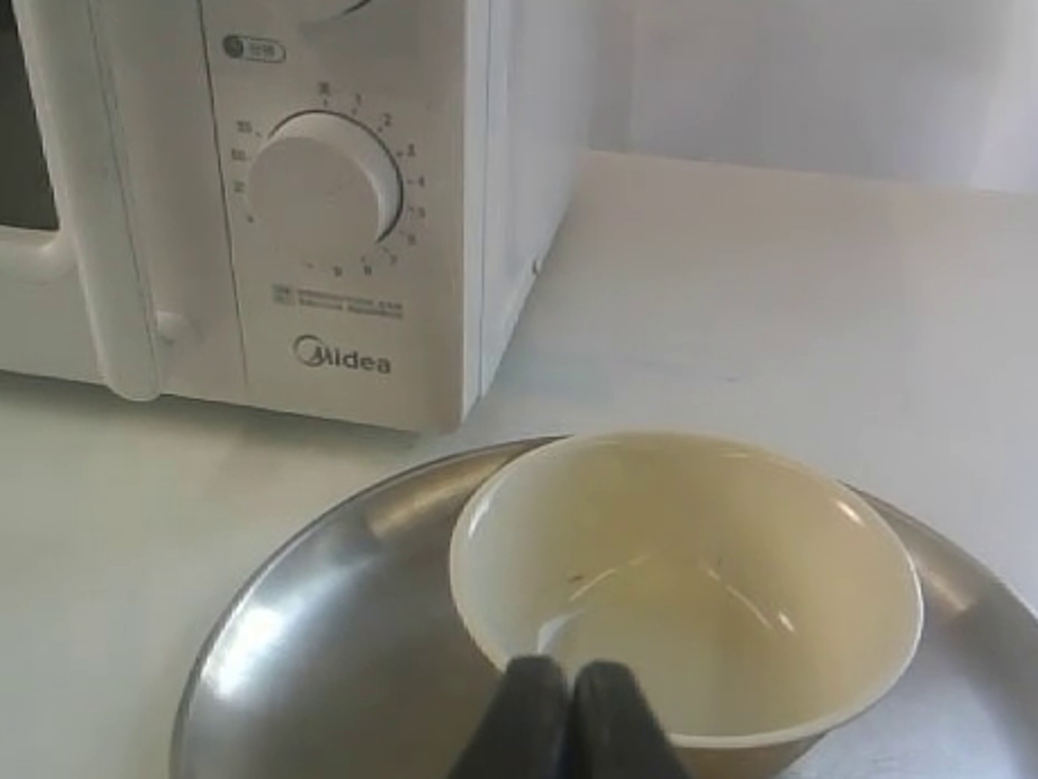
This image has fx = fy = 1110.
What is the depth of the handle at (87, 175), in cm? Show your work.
Physical span ≈ 2.3 cm
Endpoints: (53, 182), (126, 168)
Span in the image = √((126 − 53)² + (182 − 168)²) = 74 px
Distance = focal length × physical span ÷ span in the image = 1110 × 2.3 ÷ 74 = 34.5 cm
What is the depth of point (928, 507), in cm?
44.0
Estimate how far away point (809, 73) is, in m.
0.79
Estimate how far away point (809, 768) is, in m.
0.32
